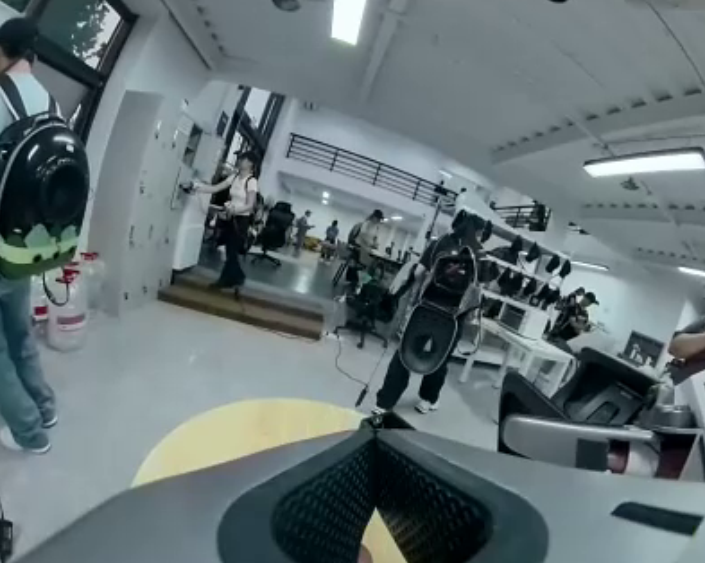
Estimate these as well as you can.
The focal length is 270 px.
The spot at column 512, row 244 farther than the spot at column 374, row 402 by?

about 0.87m

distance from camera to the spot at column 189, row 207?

about 2.54m

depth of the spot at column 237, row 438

about 0.44m

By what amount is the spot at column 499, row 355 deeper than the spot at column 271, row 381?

about 1.35m

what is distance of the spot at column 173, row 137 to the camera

about 1.93m

